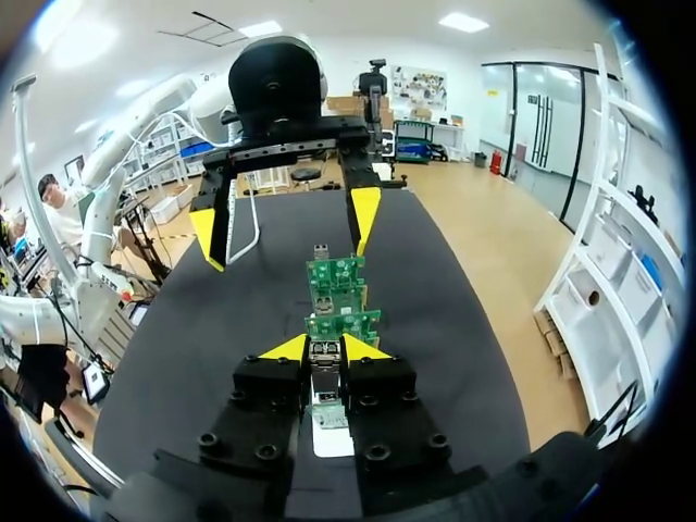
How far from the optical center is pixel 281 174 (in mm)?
2824

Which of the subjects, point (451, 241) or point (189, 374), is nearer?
point (189, 374)

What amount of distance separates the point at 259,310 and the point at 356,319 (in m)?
0.245

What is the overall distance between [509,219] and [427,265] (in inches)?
94.75

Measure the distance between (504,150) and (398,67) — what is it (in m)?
2.440

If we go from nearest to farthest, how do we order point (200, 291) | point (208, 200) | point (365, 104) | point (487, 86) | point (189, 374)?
point (208, 200) → point (189, 374) → point (200, 291) → point (365, 104) → point (487, 86)

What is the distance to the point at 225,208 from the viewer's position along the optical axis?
151mm

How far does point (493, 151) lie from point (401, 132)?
195.3cm

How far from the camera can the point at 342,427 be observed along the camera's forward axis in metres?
0.210

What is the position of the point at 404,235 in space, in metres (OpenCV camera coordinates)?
(0.168, -0.045, 0.533)

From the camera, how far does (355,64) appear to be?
289.1cm

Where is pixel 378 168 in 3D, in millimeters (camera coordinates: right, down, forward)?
(482, -923, 2315)

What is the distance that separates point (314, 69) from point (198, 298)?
444mm

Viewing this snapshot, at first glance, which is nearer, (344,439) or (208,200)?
(208,200)

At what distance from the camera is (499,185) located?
281.9 cm

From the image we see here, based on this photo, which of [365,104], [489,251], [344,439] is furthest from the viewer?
[365,104]

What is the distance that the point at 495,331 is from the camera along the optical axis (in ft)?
3.447

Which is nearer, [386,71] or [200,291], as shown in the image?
[200,291]

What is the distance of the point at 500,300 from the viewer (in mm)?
1215

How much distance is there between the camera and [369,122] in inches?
85.07

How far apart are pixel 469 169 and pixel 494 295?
306.6cm

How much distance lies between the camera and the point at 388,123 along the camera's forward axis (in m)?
3.035

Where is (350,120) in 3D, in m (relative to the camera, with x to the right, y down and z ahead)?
(0.013, -0.107, 0.161)
